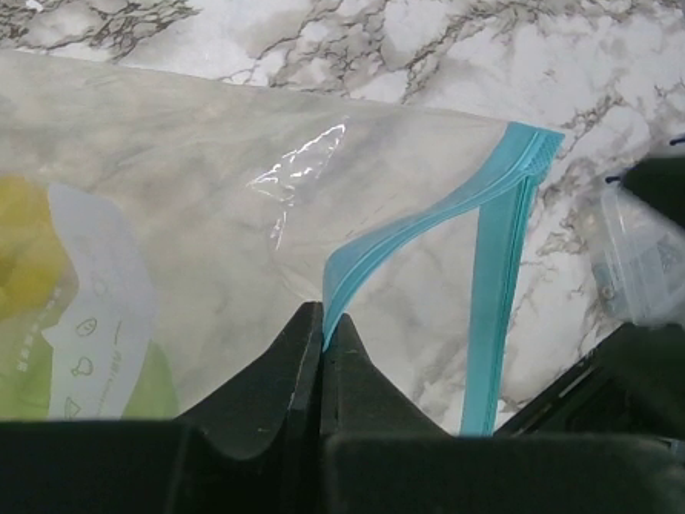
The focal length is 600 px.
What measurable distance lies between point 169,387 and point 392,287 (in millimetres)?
173

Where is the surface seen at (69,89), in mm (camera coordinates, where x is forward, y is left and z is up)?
(331, 151, 93)

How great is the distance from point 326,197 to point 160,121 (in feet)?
0.39

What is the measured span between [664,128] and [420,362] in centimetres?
40.2

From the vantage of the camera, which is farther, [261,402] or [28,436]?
[261,402]

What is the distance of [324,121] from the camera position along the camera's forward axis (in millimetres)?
416

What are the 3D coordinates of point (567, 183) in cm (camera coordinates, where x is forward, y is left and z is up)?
(55.1, -20.8, 6.8)

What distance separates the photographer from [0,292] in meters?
0.30

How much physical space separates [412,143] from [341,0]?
114 millimetres

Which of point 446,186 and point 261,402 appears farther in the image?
point 446,186

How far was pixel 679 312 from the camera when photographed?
0.64m

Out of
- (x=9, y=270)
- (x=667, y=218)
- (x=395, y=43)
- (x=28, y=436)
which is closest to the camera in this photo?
(x=28, y=436)

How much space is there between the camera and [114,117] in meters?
0.34

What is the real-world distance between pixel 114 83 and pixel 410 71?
21.9cm

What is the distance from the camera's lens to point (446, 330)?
473 millimetres

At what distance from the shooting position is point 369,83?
1.428ft

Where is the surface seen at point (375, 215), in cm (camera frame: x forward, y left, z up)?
(42.7, -2.3, 2.9)

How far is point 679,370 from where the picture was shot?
0.421ft

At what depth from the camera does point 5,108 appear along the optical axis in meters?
0.31

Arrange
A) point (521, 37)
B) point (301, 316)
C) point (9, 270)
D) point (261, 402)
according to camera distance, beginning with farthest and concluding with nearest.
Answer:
point (521, 37)
point (9, 270)
point (301, 316)
point (261, 402)

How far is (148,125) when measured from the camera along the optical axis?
35.3 cm

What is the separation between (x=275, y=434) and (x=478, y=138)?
1.461ft

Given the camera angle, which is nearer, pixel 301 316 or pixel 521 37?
pixel 301 316
